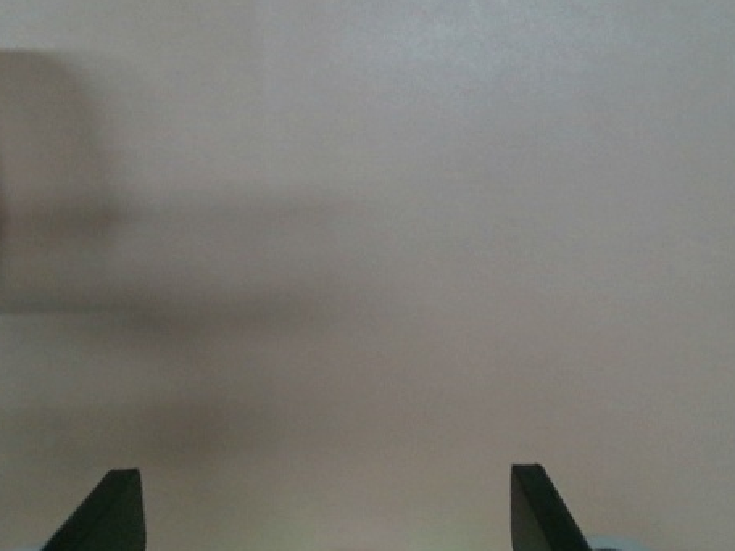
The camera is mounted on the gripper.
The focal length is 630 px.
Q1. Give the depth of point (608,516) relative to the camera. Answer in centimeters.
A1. 71.4 cm

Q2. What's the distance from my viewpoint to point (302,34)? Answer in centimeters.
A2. 57.3 cm

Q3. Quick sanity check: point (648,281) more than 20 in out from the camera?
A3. Yes

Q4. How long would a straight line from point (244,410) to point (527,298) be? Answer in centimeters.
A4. 32.2 cm

